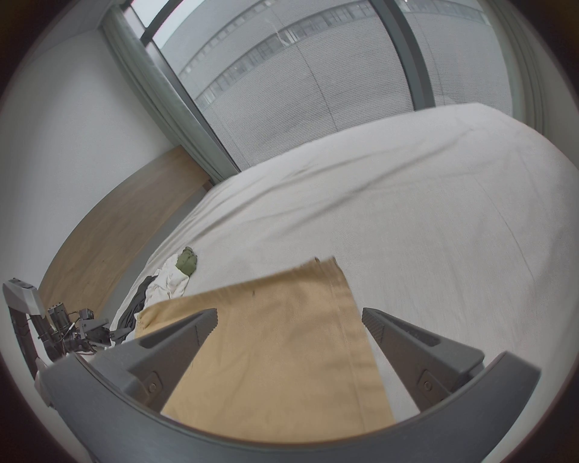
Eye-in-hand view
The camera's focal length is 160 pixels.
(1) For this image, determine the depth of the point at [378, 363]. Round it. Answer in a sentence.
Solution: I'd estimate 4 in.
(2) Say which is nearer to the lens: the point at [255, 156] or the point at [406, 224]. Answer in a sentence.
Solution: It looks like the point at [406, 224] is nearer.
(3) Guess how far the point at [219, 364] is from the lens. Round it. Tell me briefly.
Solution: Around 7 in.
